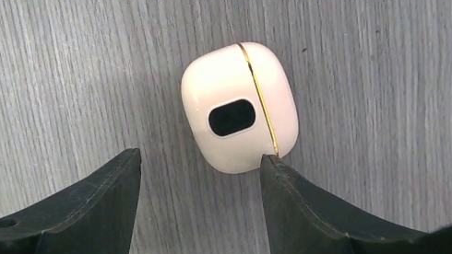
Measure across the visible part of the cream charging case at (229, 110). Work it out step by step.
True size ≈ 4.4 cm
Opposite edges: (190, 124), (291, 90)
Size in pixels = sqrt((291 - 190)^2 + (124 - 90)^2) = 107 px
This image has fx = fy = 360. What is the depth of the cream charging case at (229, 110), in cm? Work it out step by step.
Depth = focal length * true size / size in pixels = 360 * 4.4 / 107 = 14.8 cm
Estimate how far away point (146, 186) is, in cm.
16.9
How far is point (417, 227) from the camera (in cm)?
18.9
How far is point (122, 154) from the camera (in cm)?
14.1
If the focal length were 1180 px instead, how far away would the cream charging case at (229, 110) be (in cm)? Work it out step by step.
Depth = focal length * true size / size in pixels = 1180 * 4.4 / 107 = 48.5 cm
